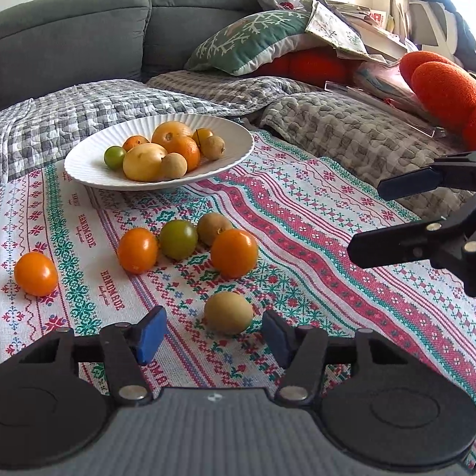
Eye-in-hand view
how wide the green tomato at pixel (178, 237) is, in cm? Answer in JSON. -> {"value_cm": 2.8}
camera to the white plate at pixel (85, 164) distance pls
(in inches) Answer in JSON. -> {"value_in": 10.6}
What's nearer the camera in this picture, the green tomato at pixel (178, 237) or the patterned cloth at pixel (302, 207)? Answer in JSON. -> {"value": "green tomato"}
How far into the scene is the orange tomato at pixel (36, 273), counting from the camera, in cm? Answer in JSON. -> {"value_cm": 16.5}
